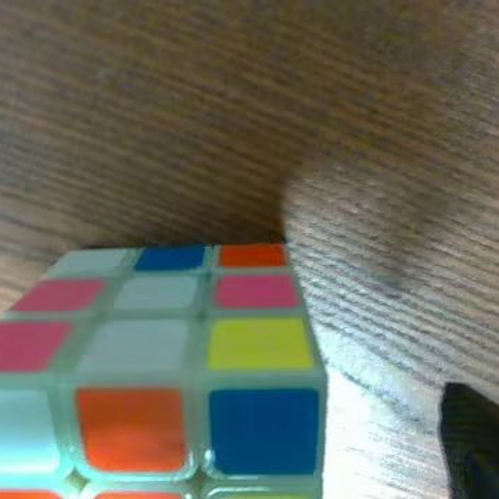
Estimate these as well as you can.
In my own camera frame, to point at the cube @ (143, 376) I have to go up.
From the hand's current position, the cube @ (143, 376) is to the left.
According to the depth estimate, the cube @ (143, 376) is 6.2 centimeters from the camera.
